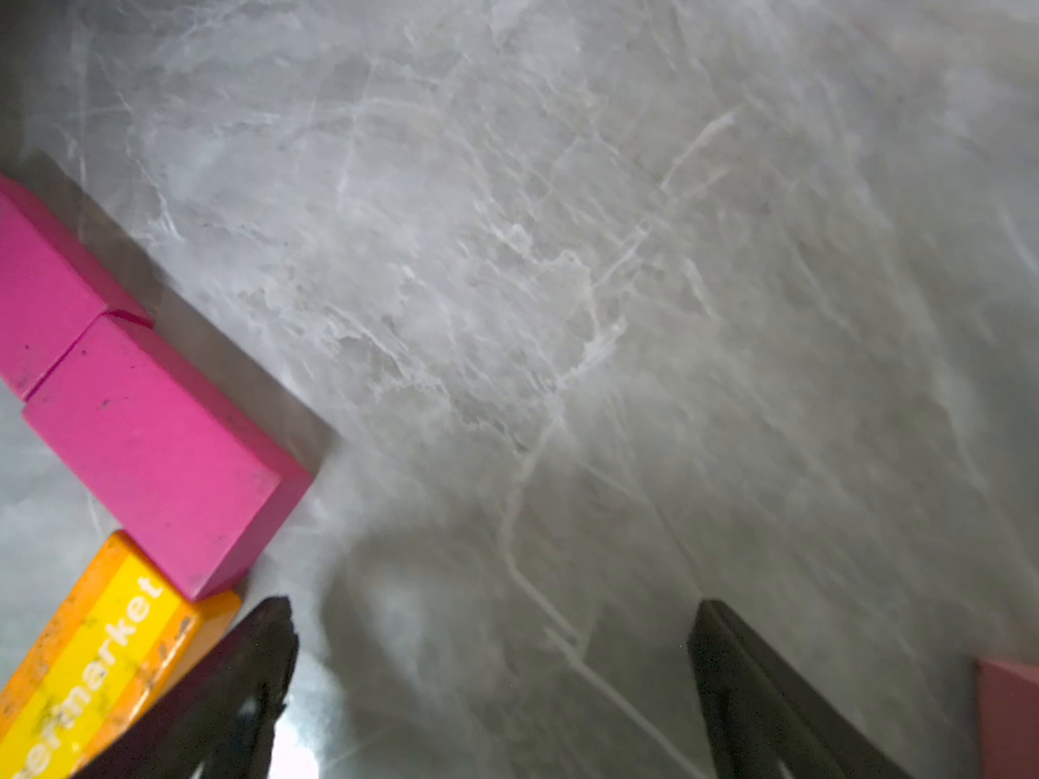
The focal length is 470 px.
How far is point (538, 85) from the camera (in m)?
0.129
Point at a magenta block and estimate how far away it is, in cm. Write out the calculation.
Position in the image: (152, 434)
Edge pixels: (59, 363), (263, 548)
Size in the image = √((263 - 59)² + (548 - 363)²) = 275 px
Actual size ≈ 6.2 cm
Distance from the camera = focal length × actual size / size in the image = 470 × 6.2 / 275 = 10.6 cm
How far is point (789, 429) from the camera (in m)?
0.105
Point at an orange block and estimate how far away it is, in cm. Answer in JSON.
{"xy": [93, 665], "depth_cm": 9.5}
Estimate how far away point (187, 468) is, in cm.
10.1
